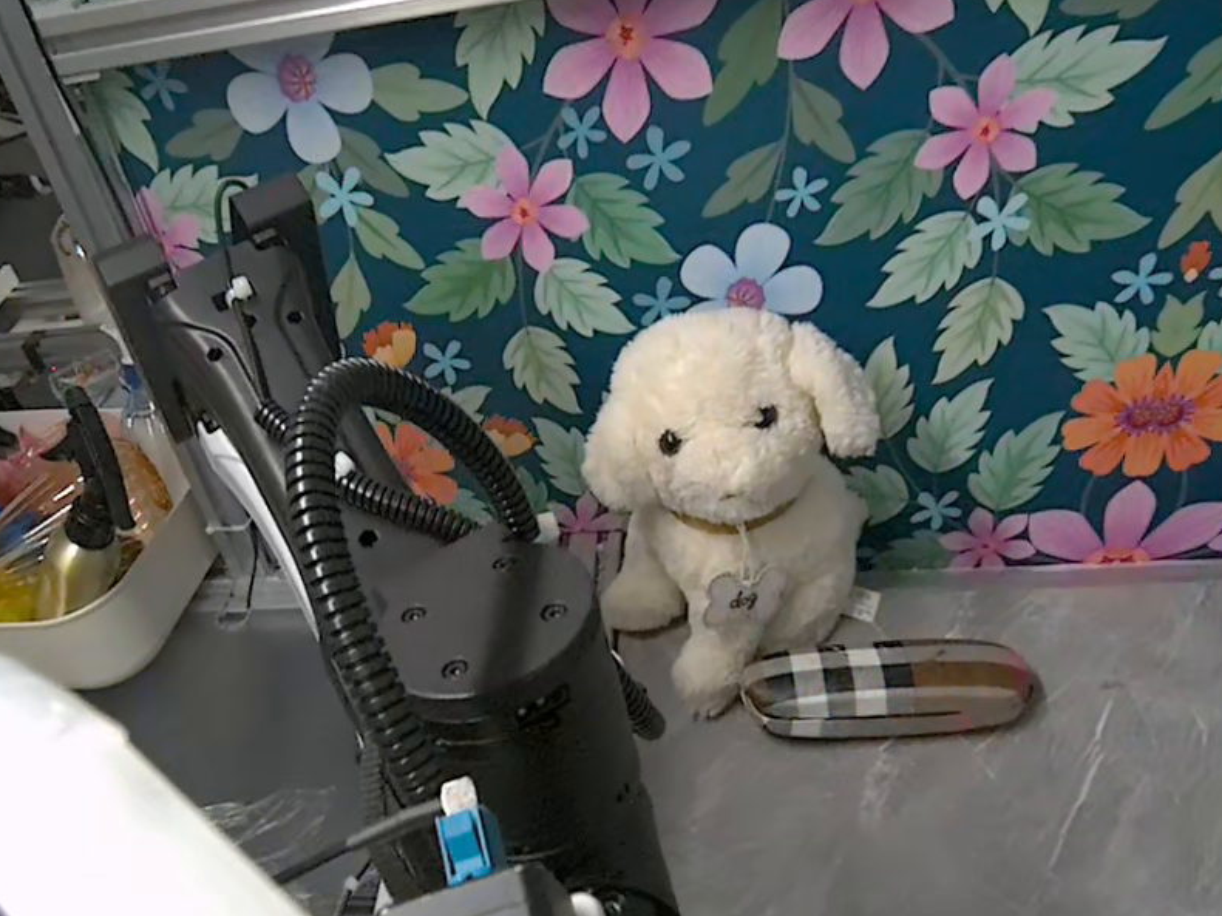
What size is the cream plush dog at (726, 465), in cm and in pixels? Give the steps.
Real span ≈ 22.8 cm
Edges: (686, 707), (753, 309)
Span in pixels = sqrt((753 - 686)^2 + (707 - 309)^2) = 404 px
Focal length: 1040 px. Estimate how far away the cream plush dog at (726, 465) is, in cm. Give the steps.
Depth = focal length * real span / span in pixels = 1040 * 22.8 / 404 = 58.7 cm
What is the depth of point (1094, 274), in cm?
59.7
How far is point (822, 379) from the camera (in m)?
0.559
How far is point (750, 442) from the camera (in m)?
0.556
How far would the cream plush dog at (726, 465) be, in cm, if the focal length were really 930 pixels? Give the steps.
Depth = focal length * real span / span in pixels = 930 * 22.8 / 404 = 52.5 cm
